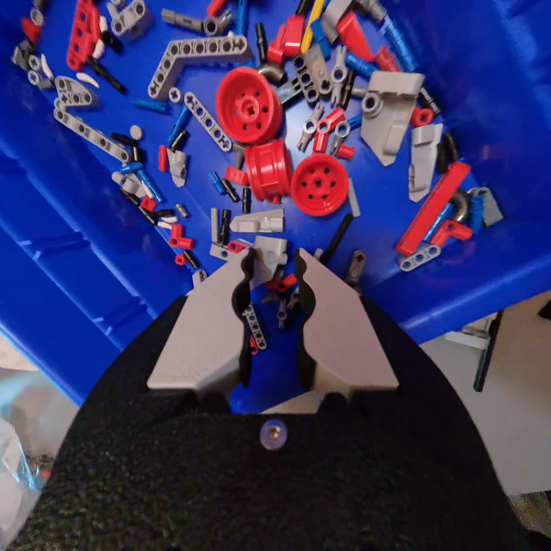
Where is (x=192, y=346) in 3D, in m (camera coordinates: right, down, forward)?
(-0.027, 0.023, 0.074)

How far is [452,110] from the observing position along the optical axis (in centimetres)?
11.3

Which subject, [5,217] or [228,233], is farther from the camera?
[228,233]

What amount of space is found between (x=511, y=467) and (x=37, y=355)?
1.080 feet

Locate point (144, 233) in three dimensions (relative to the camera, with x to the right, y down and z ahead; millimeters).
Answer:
(-93, -30, 163)

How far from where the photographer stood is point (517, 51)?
0.253 ft

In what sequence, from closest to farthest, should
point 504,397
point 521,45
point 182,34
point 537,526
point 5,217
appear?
point 521,45
point 5,217
point 182,34
point 504,397
point 537,526

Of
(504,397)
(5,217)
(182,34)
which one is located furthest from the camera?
(504,397)

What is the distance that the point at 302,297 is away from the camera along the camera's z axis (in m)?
0.108

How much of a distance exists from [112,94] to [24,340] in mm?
154

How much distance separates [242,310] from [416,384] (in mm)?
69

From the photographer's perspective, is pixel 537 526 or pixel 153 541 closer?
pixel 153 541

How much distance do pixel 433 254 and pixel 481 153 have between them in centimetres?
5.4

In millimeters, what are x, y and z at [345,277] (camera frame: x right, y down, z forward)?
(48, 1, 159)

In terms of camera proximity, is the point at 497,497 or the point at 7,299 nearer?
the point at 497,497

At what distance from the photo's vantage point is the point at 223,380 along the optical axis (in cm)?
6.8

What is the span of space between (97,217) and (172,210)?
0.144 feet

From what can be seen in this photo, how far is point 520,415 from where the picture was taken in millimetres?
173

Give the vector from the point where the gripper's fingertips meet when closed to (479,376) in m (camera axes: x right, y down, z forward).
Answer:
(0.147, 0.087, 0.013)

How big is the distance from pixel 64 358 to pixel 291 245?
0.131m

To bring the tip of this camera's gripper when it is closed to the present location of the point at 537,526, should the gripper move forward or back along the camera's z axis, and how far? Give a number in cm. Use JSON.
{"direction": "forward", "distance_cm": 11.7}

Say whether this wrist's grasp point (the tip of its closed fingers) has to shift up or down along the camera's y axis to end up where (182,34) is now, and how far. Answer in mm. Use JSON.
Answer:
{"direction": "up", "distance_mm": 123}

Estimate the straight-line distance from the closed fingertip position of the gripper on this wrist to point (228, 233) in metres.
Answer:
0.038

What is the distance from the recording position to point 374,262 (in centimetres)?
15.5

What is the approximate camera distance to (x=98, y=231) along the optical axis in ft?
0.448

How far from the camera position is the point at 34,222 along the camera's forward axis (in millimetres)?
113

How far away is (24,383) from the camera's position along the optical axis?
0.273 metres
